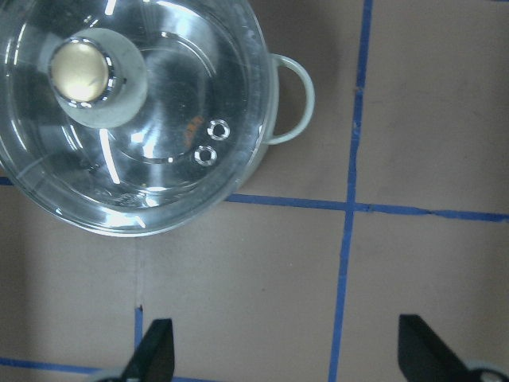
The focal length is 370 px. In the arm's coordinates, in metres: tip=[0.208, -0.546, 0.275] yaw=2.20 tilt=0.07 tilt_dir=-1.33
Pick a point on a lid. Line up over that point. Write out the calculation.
Lid: at (135, 103)
Going straight down, the gripper lands at: (283, 224)
Offset right in the picture ≈ -0.103 m
Offset up in the picture ≈ 0.116 m
Picture right, in the arm's axes = (cos(yaw), sin(yaw)) = (cos(2.20), sin(2.20)) = (-0.589, 0.808)
Picture up, in the arm's axes = (-sin(yaw), cos(yaw)) = (-0.808, -0.589)
Move = offset right × picture right + offset up × picture up = -0.103 × (-0.589, 0.808) + 0.116 × (-0.808, -0.589) = (-0.033, -0.152) m
Goal = tip + move = (0.208, -0.546) + (-0.033, -0.152) = (0.175, -0.698) m
Length of the move = √((-0.033)² + (-0.152)²) = 0.156 m
Lined up before moving (within 0.02 m)? 0.156 ≥ 0.02, so no
